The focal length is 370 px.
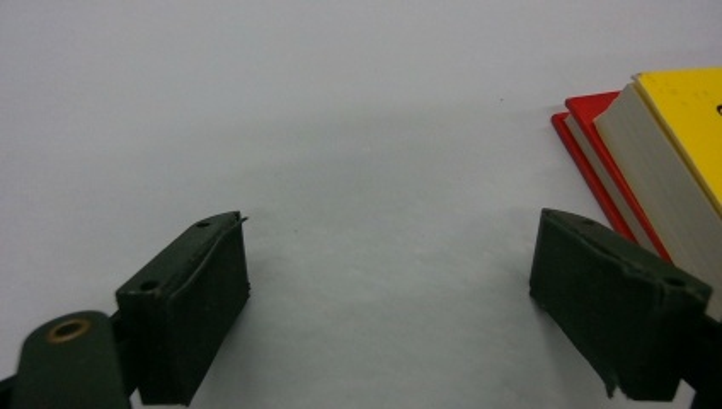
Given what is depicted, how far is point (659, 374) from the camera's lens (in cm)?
6.0

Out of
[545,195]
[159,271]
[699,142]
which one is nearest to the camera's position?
[159,271]

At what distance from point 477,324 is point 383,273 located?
28 mm

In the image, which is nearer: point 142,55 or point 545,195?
point 545,195

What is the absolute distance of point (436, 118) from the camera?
0.131 meters

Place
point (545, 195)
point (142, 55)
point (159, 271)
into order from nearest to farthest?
1. point (159, 271)
2. point (545, 195)
3. point (142, 55)

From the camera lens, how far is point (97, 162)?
0.122 m

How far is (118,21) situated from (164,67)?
0.039m

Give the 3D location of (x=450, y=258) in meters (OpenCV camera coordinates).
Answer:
(0.025, 0.015, 0.106)

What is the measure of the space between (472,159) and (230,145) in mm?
81

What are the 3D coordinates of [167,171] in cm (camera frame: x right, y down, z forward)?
(-6.3, -1.1, 12.1)

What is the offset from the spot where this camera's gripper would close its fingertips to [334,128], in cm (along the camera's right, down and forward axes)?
(-1.9, -3.4, 1.5)

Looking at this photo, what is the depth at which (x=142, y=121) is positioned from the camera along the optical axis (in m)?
0.130

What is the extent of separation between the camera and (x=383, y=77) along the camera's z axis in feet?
0.462

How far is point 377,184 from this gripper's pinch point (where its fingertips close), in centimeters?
1.5

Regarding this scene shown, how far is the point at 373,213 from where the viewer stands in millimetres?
113

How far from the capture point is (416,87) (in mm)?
138

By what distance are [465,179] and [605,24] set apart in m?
0.106

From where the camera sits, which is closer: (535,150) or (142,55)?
(535,150)

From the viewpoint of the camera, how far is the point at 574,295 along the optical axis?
0.075 m

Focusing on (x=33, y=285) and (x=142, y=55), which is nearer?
(x=33, y=285)

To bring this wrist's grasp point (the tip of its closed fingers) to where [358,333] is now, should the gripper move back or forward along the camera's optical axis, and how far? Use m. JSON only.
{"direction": "back", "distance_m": 0.018}

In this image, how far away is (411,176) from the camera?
11.9 cm

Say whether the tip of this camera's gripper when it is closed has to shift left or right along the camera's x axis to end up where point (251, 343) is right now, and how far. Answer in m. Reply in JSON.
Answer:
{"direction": "left", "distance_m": 0.038}

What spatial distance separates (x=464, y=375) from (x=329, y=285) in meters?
0.041

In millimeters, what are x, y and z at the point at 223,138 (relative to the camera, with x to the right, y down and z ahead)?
(-47, -23, 127)

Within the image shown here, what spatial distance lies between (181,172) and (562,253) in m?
0.112
